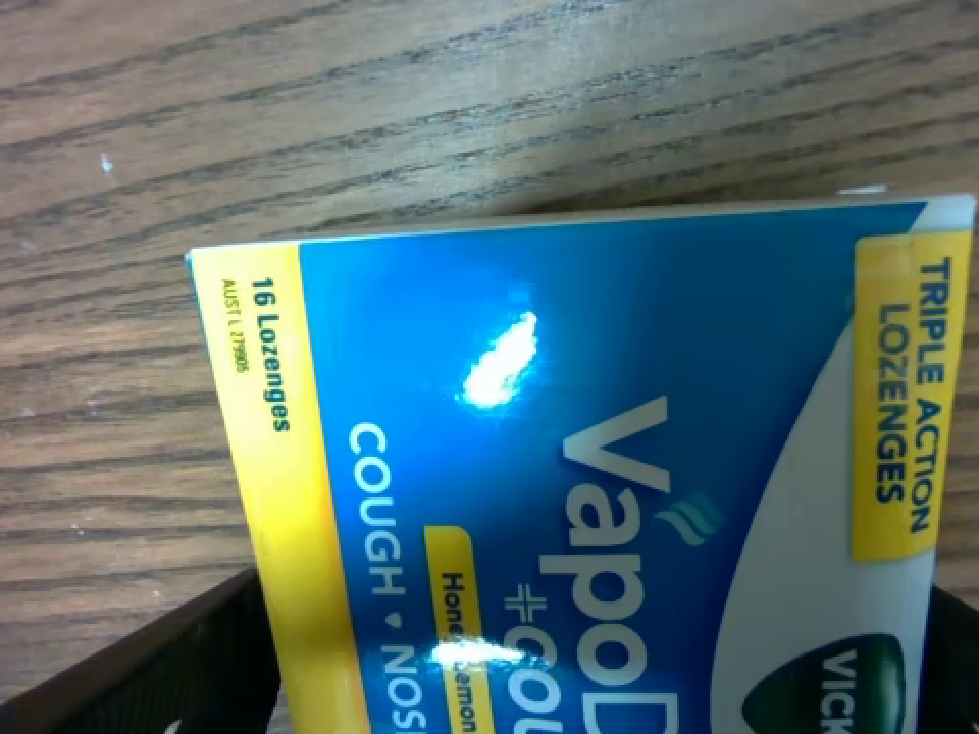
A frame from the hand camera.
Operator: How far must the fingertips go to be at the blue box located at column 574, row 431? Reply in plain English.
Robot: The gap between the jaw tips and the blue box located at column 574, row 431 is about 0.041 meters.
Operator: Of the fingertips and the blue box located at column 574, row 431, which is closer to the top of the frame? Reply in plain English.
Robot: The blue box located at column 574, row 431 is closer to the top edge than the fingertips.
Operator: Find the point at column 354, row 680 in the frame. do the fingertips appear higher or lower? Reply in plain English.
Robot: In the frame, the fingertips appear higher than the point at column 354, row 680.
